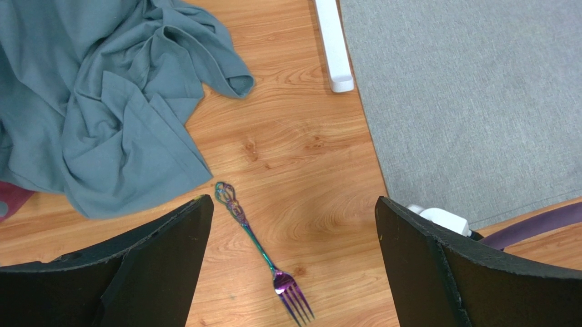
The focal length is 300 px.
Is the handle near [225, 193] less than 10 centimetres from where the fingers end? (yes/no)
No.
lateral delta fingertips to the fork
Left: 0.6 centimetres.
The gripper tips — how far from the cloth near [110, 60]?
Roughly 36.2 centimetres.
